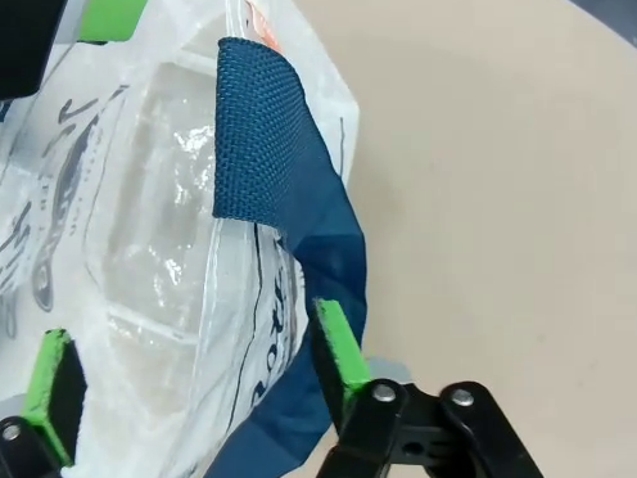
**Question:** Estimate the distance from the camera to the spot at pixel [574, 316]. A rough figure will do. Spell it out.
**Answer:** Thirty-four centimetres.

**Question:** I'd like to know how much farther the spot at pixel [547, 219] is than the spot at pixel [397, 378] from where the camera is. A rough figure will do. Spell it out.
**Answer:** Twenty-four centimetres.

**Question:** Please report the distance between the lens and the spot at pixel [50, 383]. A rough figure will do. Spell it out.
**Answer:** Eleven centimetres.

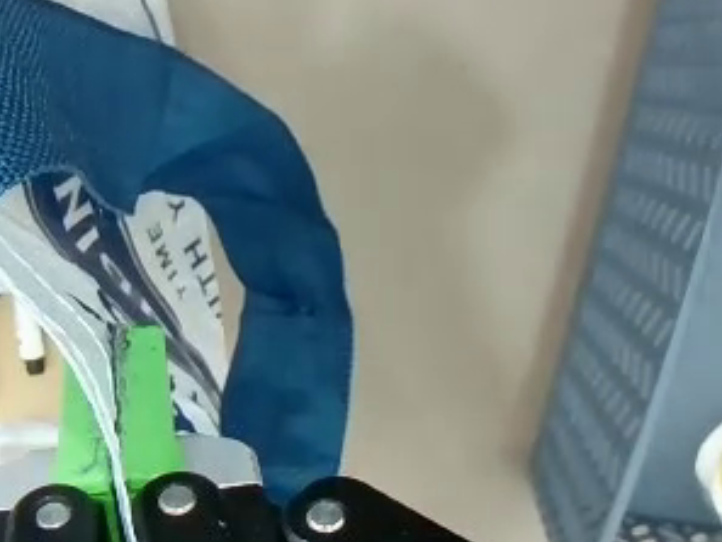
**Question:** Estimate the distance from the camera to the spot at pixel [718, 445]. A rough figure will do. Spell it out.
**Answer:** Thirty-four centimetres.

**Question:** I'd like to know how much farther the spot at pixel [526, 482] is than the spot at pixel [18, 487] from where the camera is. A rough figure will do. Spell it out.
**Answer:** Twenty-two centimetres.

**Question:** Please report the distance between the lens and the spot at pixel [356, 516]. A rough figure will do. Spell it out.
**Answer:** Eleven centimetres.

